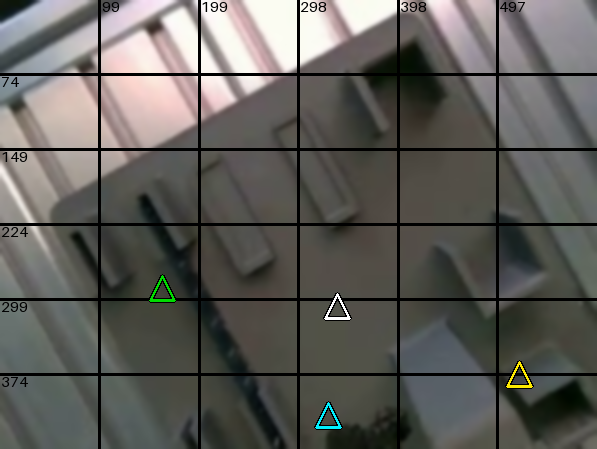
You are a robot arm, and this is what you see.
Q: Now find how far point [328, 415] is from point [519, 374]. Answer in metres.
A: Around 0.094 meters.
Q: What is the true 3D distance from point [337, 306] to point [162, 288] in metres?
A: Around 0.086 meters.
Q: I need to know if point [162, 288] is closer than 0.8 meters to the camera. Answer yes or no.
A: Yes.
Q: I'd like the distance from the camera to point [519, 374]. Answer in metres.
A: Around 0.348 meters.
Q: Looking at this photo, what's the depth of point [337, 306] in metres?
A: Around 0.360 meters.
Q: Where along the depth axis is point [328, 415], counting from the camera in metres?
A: Around 0.366 meters.
